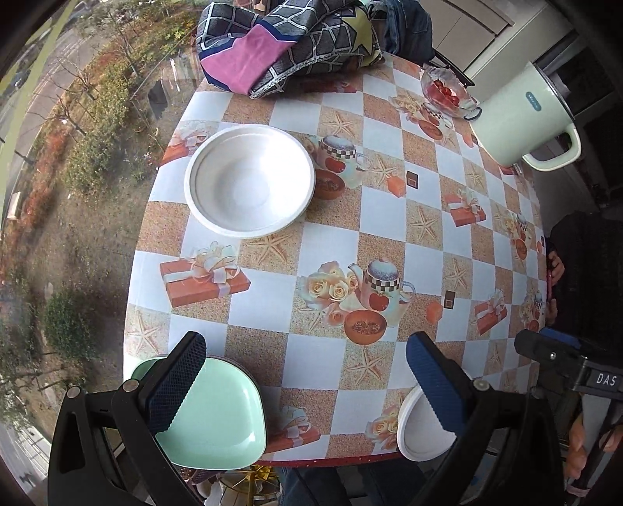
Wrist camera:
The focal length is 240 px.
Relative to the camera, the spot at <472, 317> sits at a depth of 11.6 inches.
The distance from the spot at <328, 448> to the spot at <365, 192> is 13.1 inches.
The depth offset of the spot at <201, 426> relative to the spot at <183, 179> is -1.8 inches.
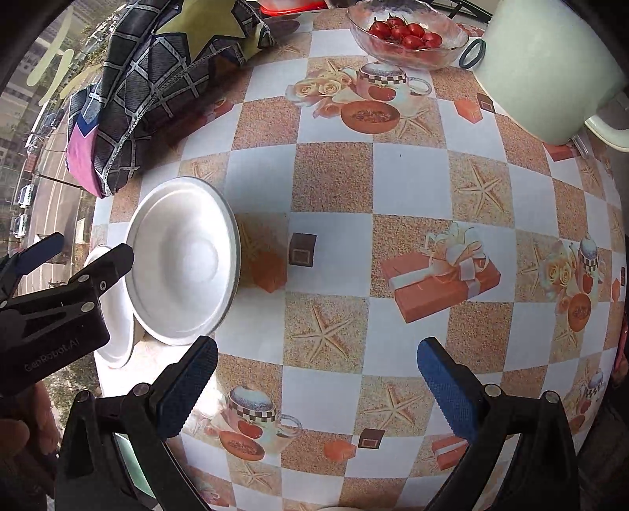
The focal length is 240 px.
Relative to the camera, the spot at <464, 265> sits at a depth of 6.5 inches.
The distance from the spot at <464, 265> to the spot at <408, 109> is 5.7 inches.
